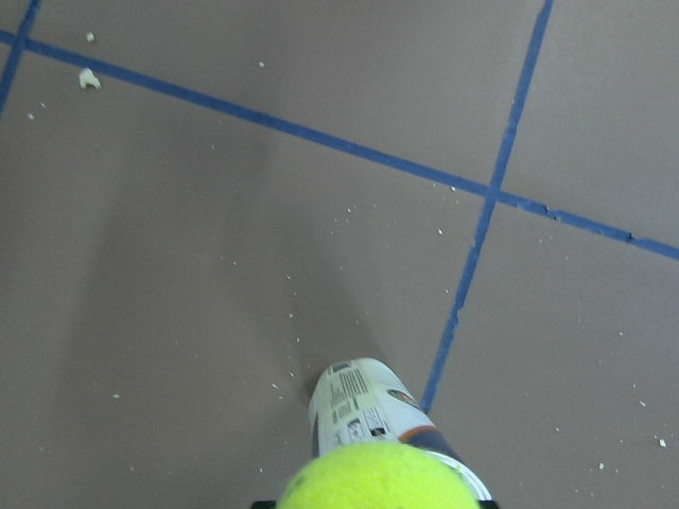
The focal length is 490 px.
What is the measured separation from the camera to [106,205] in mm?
398

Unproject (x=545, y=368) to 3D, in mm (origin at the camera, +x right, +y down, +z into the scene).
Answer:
(176, 96, 420)

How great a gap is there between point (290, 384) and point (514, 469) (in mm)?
204

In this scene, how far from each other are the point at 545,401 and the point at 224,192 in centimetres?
32.3

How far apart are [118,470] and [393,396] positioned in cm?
25.5

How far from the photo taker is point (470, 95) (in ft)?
1.362

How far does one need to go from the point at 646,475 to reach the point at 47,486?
505 millimetres

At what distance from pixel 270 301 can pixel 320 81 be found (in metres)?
0.187

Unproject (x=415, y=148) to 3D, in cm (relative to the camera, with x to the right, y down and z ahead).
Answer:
(6.3, -9.0, 41.2)

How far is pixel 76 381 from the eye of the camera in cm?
39.7

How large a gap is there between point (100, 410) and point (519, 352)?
350 millimetres

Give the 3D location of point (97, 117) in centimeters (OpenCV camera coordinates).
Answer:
(-19.6, -11.3, 39.7)

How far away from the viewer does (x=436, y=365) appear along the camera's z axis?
414 millimetres

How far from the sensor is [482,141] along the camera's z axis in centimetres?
41.6

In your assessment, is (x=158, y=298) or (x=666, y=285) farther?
(x=666, y=285)

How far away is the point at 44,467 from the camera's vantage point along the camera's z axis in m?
0.396

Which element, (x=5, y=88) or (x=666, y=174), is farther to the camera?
(x=666, y=174)

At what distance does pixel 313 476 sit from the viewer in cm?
14.4

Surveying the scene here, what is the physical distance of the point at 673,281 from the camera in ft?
1.401

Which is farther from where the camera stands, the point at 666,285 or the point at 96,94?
the point at 666,285

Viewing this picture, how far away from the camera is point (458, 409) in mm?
416
